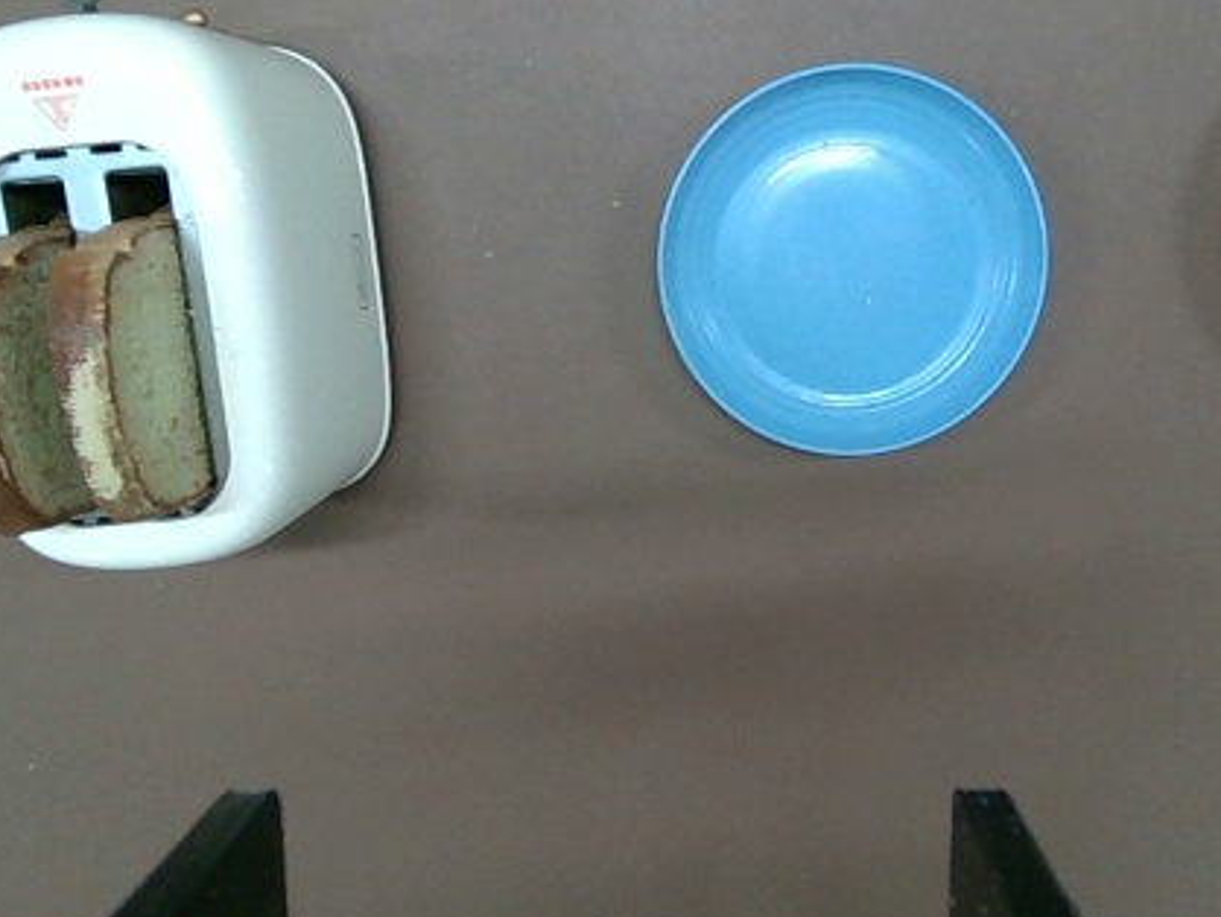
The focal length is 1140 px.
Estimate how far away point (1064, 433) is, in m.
0.615
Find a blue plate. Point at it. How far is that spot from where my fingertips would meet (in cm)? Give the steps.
Where the fingertips would meet: at (621, 813), depth ≈ 16.4 cm
Blue plate: at (854, 226), depth ≈ 59.3 cm
Ahead = object depth - fingertip depth = 59.3 - 16.4 = 42.9 cm
Right of the fingertips ≈ 9.5 cm
Down from the fingertips ≈ -14.6 cm
Total distance = √(ahead² + right² + down²) = √(42.9² + 9.5² + (-14.6)²) = 46.3 cm
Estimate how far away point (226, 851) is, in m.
0.132
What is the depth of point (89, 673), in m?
0.645
